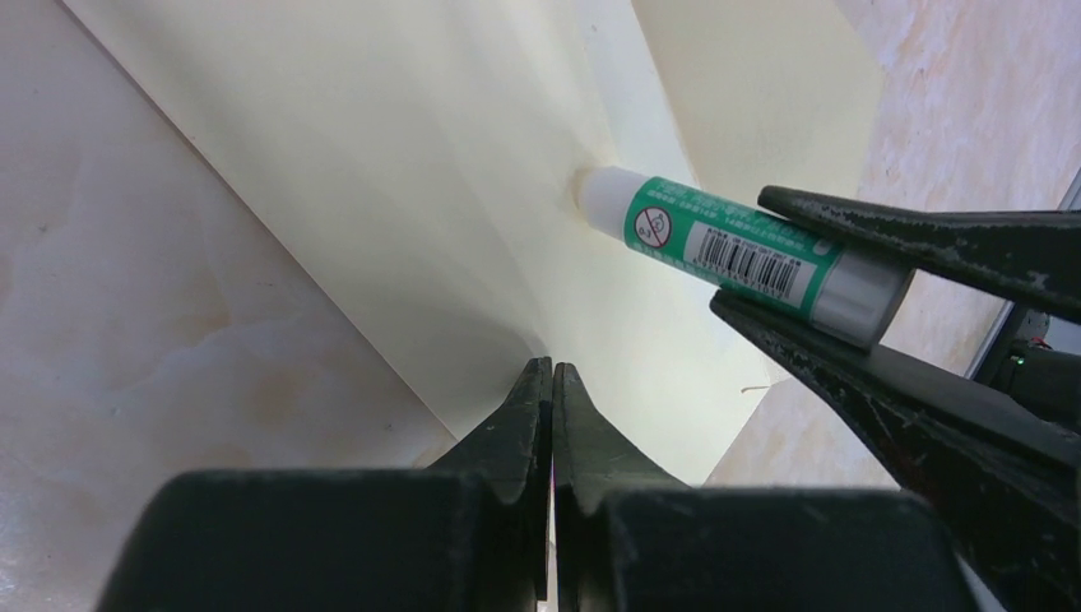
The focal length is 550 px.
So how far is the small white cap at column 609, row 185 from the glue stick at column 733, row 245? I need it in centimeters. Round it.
roughly 4 cm

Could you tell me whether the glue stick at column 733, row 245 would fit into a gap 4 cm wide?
Yes

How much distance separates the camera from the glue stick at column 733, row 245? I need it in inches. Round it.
Estimated at 5 in.

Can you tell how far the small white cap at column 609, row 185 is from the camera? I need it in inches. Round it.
That's 5 in.

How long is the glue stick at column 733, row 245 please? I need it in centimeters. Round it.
around 8 cm

